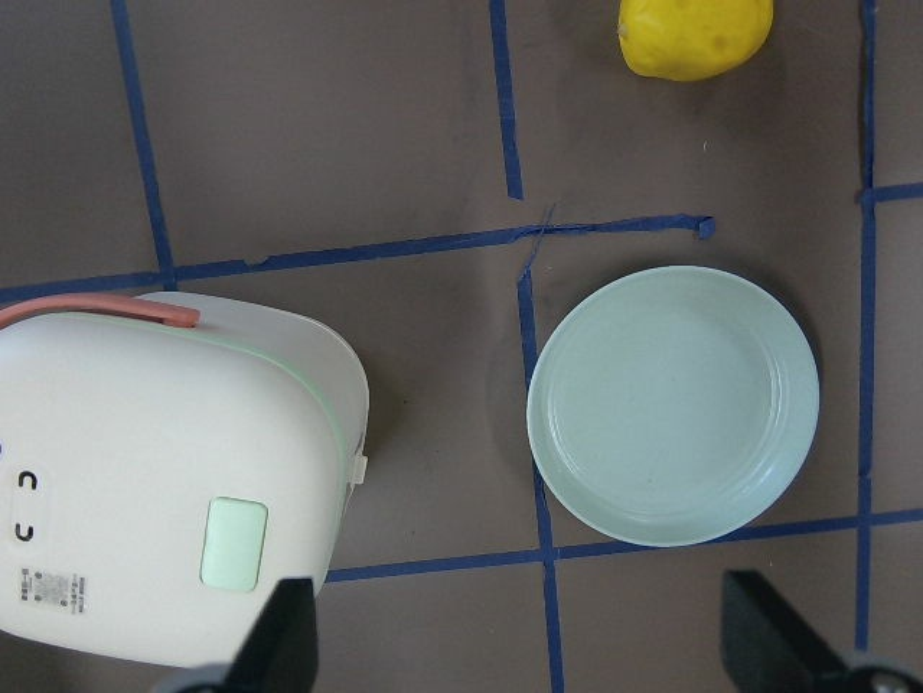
Question: Compared with the jaws, is the pale green button on the left or the right?
Answer: left

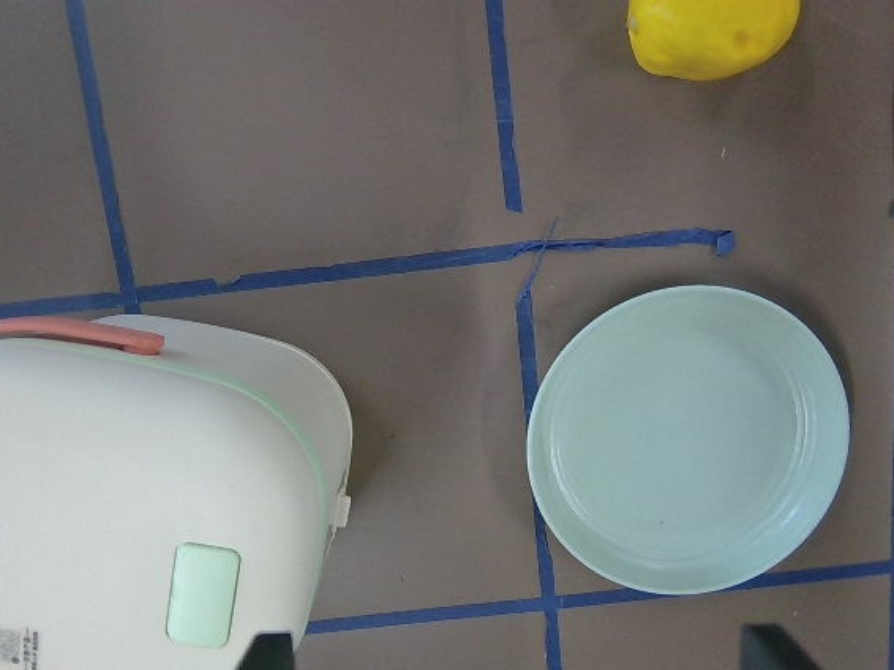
Question: Compared with the jaws, is the pale green button on the left or the right?
Answer: left

